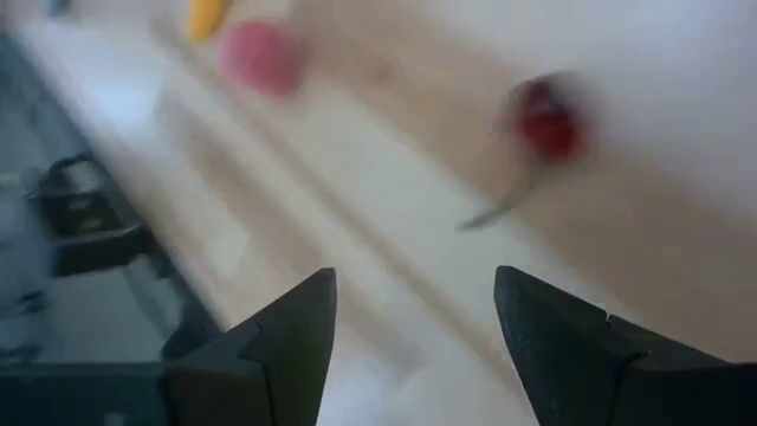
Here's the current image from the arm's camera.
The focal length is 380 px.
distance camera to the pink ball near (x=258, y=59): 146 mm
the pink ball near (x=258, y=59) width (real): 31 mm
